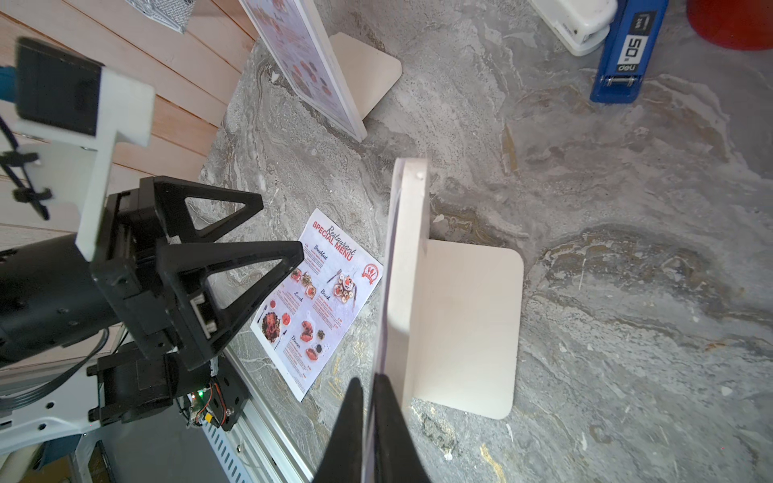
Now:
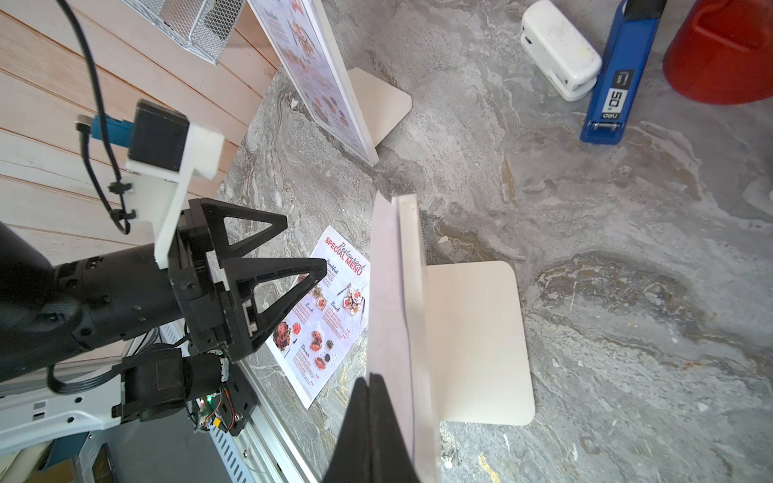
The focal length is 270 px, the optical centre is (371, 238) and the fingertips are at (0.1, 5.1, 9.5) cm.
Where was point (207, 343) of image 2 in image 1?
[158, 348]
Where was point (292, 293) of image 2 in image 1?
[262, 283]
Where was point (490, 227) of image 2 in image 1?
[490, 203]
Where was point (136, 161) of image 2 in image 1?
[31, 121]
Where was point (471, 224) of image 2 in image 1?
[469, 200]
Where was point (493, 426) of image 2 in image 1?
[495, 416]
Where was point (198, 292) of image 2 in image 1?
[135, 289]
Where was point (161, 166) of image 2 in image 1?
[69, 128]
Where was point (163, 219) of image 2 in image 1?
[84, 198]
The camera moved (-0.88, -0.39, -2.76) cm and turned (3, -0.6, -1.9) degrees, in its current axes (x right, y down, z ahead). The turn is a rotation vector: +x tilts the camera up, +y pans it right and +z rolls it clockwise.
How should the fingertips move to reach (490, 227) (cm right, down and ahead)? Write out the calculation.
In image 1: (490, 203)
Lens distortion: small
Without the rotation = (490, 203) rotated by (-3, 0.6, 1.9) degrees = (494, 221)
Shift in y = 221 - 227 = -6 px, too small to triangulate
Depth by eye ≈ 30.9 cm
Right of the camera ≈ 13.8 cm
Down from the camera ≈ -1.1 cm
Offset = (right, down, depth) - fingertips = (13.8, -1.1, 30.9) - (0.1, 5.1, 9.5) = (13.7, -6.2, 21.4) cm
If I closed now, would that point be between the fingertips? no
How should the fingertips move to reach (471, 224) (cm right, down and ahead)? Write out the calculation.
In image 1: (469, 200)
Lens distortion: small
Without the rotation = (469, 200) rotated by (-3, 0.6, 1.9) degrees = (473, 218)
Shift in y = 218 - 224 = -6 px, too small to triangulate
Depth by eye ≈ 32.0 cm
Right of the camera ≈ 11.9 cm
Down from the camera ≈ -1.5 cm
Offset = (right, down, depth) - fingertips = (11.9, -1.5, 32.0) - (0.1, 5.1, 9.5) = (11.8, -6.6, 22.5) cm
If I closed now, would that point be between the fingertips? no
